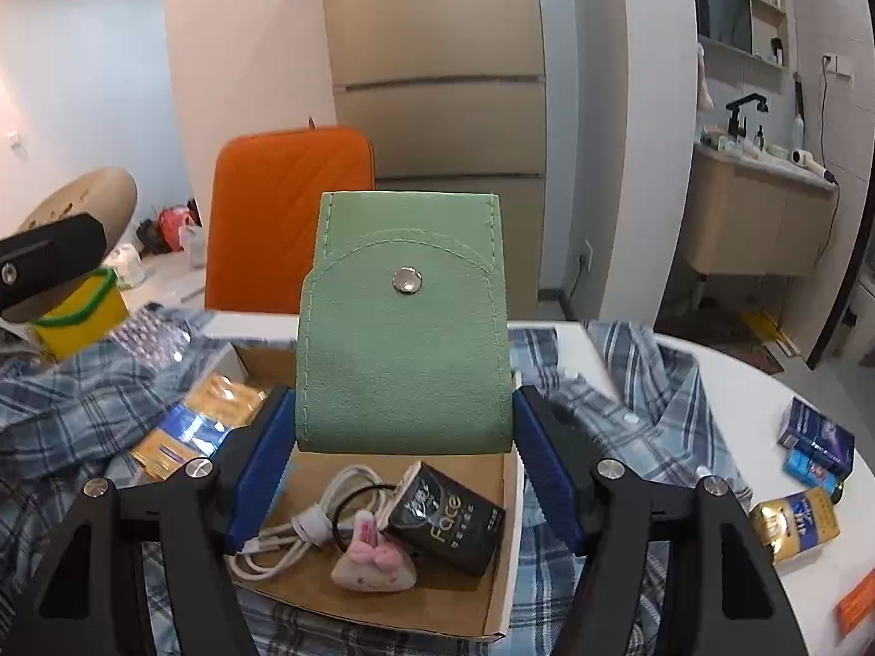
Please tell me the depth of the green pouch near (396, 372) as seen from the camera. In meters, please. Approximately 0.120 m
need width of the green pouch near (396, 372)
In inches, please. Approximately 2.7 in
